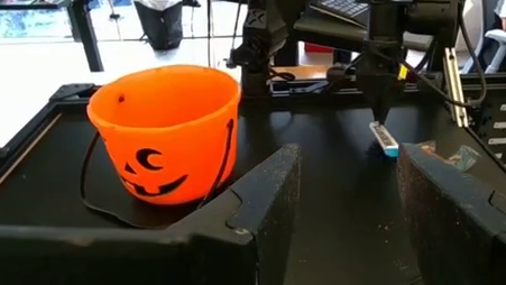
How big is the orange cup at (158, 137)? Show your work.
Actual size: about 14.6 cm
Edge pixels: (107, 148), (237, 122)
Size in the image = sqrt((237 - 107)^2 + (148 - 122)^2) = 133 px
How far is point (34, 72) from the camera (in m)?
2.706
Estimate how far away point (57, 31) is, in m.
3.201
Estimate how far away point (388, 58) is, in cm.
53.7
